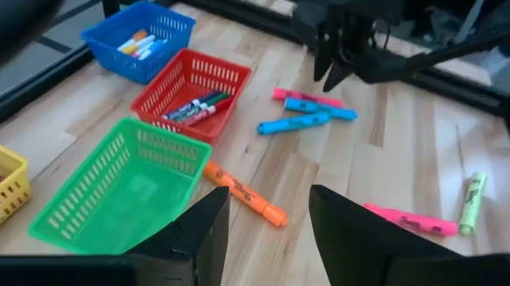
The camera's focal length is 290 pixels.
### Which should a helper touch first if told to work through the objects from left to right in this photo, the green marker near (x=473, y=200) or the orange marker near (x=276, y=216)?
the orange marker

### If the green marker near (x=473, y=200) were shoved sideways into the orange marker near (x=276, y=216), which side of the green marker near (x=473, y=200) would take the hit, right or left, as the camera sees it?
left

